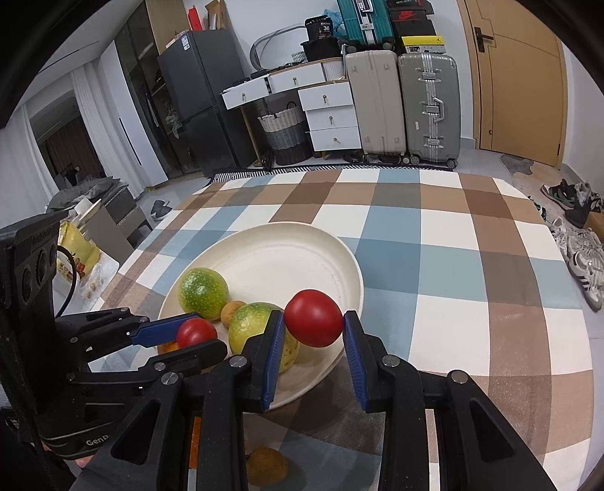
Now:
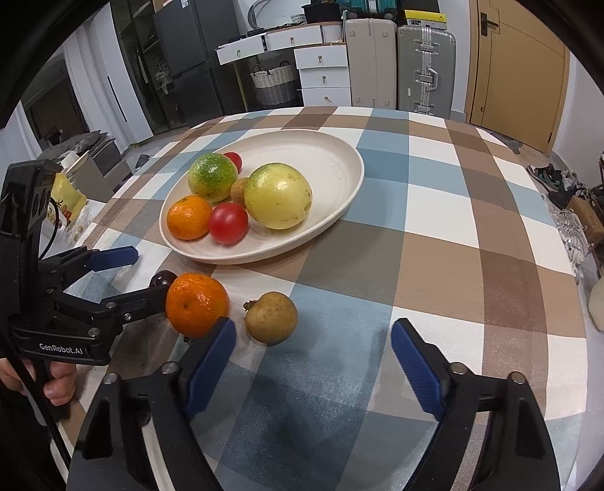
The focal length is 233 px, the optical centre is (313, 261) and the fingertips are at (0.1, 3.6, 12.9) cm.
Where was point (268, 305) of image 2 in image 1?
[259, 466]
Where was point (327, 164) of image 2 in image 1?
[324, 274]
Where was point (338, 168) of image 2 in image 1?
[337, 280]
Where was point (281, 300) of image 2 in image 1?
[270, 460]
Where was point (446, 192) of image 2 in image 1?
[461, 299]
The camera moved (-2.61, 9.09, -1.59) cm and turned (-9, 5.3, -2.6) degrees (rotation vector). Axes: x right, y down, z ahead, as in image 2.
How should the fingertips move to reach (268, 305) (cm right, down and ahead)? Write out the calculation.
In image 1: (259, 466)
Lens distortion: too large to triangulate
Depth ≈ 14.1 cm
Right of the camera = (x − centre x) × depth / focal length = (268 − 313) × 14.1 / 233 = -2.7 cm
Down from the camera = (y − centre y) × depth / focal length = (305 − 261) × 14.1 / 233 = 2.7 cm
From the fingertips = (right, down, depth) − fingertips = (-2.7, 2.7, 14.1) − (0.1, 3.6, 12.9) = (-2.8, -0.9, 1.2) cm
If I closed now, would that point be between the fingertips? maybe
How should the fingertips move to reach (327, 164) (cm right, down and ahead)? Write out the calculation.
In image 1: (324, 274)
Lens distortion: too large to triangulate
Depth ≈ 26.9 cm
Right of the camera ≈ 1.7 cm
Down from the camera ≈ -12.0 cm
From the fingertips = (right, down, depth) − fingertips = (1.7, -12.0, 26.9) − (0.1, 3.6, 12.9) = (1.6, -15.6, 14.0) cm
If I closed now, would that point be between the fingertips? no
